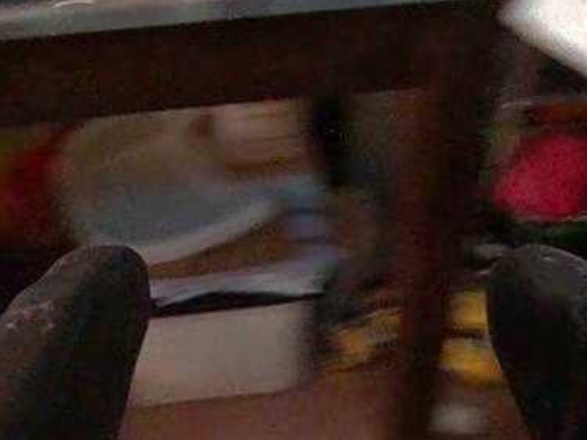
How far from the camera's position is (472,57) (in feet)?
1.668

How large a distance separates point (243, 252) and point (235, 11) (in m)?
0.516

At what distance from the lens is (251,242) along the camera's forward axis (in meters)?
0.944

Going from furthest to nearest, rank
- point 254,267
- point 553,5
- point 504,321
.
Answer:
point 254,267, point 553,5, point 504,321

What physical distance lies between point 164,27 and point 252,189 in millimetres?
533

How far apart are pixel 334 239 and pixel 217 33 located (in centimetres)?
52.6

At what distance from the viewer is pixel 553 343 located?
8.2cm

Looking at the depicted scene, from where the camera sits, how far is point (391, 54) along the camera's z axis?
1.642 feet

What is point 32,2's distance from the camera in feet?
1.460

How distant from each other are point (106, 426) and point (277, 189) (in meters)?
0.909

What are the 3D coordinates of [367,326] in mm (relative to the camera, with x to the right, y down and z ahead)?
(118, 172, 1026)

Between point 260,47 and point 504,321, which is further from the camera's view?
point 260,47

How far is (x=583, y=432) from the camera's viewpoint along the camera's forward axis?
73mm

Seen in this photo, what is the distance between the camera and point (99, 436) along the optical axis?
0.253 ft

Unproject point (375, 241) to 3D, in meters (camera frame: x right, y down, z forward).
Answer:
(0.121, 0.033, 0.954)

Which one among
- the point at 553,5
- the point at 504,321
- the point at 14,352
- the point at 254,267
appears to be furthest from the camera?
the point at 254,267

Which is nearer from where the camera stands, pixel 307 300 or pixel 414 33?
pixel 414 33

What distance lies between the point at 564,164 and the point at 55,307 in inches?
35.74

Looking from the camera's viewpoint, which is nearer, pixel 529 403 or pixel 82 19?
pixel 529 403

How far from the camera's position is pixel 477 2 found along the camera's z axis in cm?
47.8

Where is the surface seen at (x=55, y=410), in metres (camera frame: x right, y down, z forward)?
(-0.024, 0.020, 0.064)

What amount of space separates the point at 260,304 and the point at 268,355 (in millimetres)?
117

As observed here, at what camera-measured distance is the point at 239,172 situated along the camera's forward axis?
101.8cm
